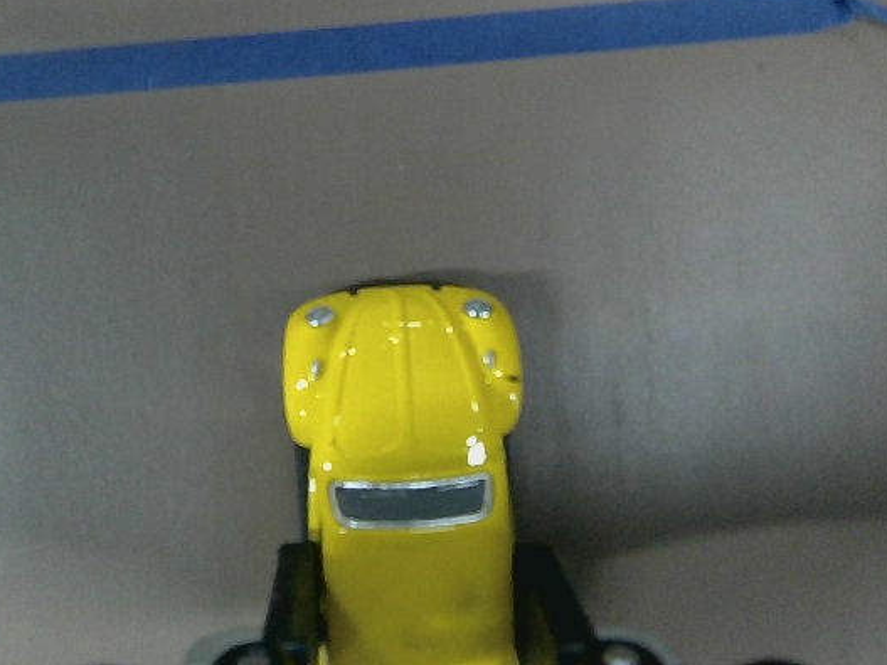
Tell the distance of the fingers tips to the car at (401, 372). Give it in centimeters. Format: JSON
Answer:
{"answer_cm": 4.7}
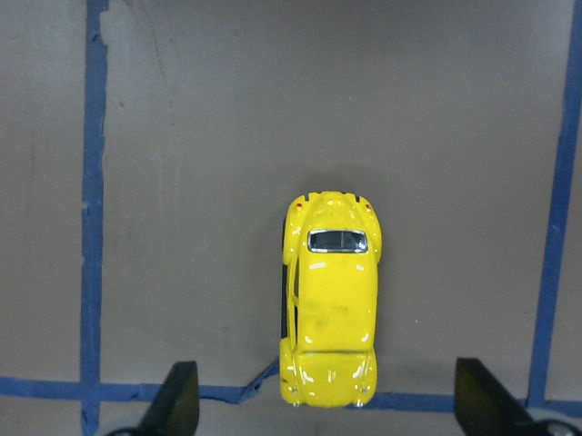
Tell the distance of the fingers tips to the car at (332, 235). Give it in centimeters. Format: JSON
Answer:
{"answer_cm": 5.8}
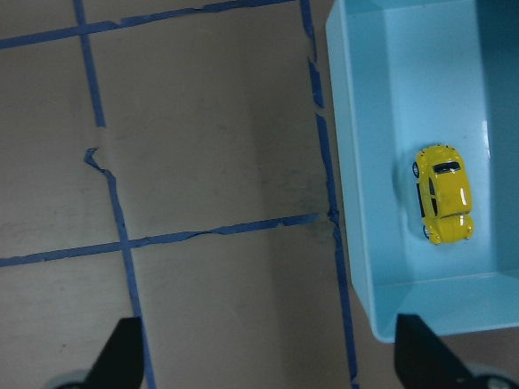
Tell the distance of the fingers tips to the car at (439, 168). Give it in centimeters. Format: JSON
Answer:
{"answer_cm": 33.1}
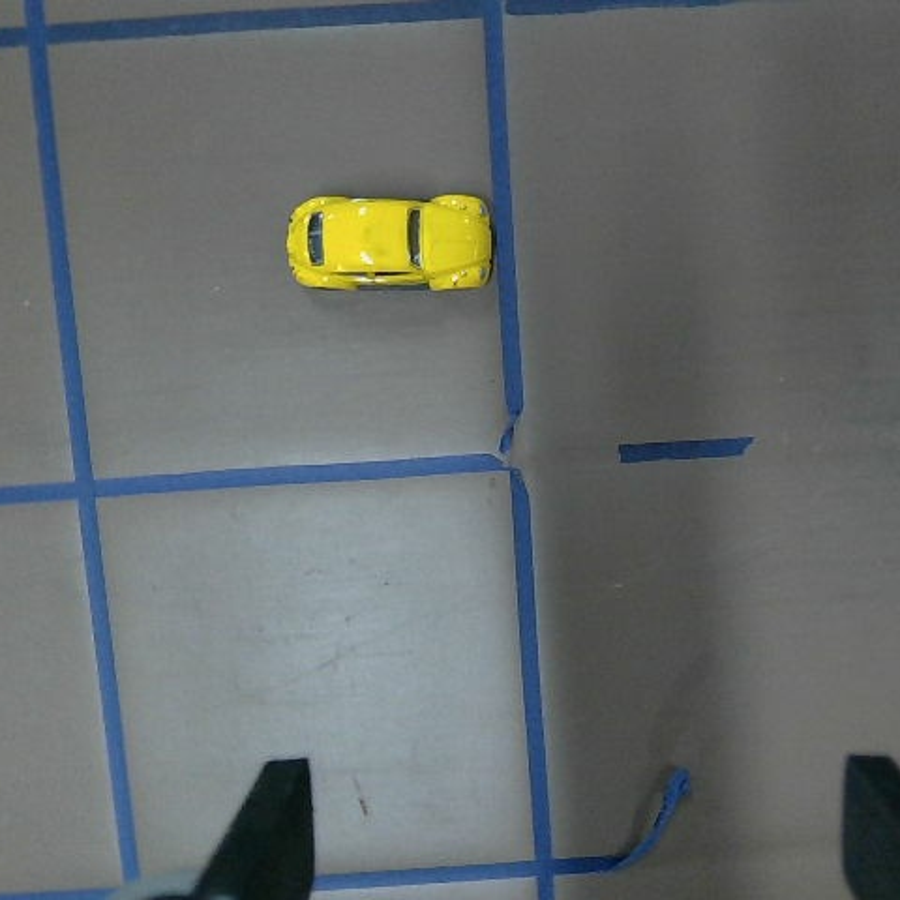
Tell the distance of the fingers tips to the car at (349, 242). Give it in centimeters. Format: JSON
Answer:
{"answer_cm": 33.1}
